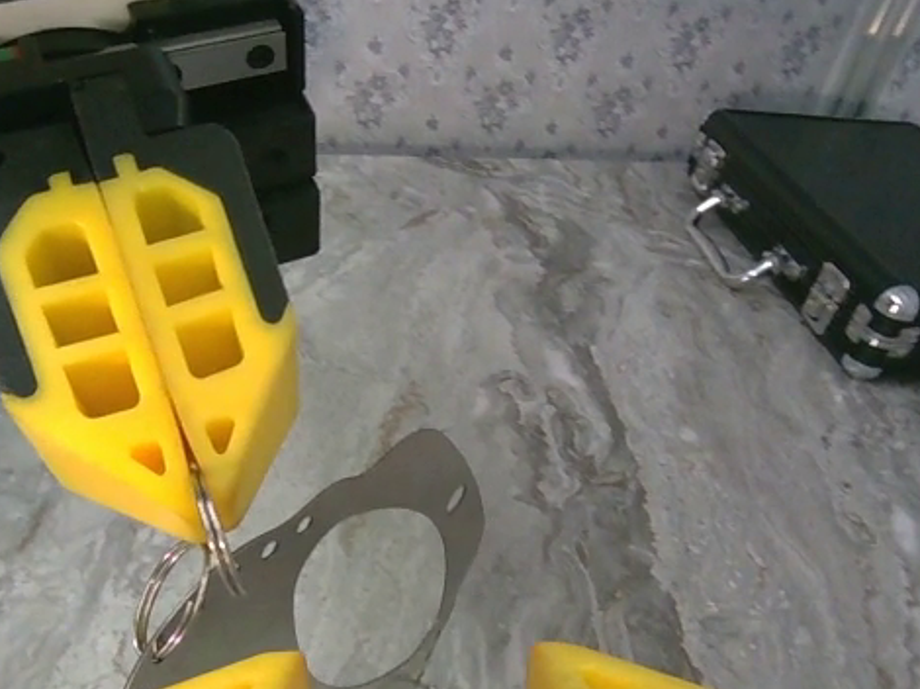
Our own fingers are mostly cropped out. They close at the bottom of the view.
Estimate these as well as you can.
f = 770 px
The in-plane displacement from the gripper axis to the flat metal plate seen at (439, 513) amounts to 1 inch right and 5 inches down.
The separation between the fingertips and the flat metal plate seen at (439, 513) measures 11 inches.
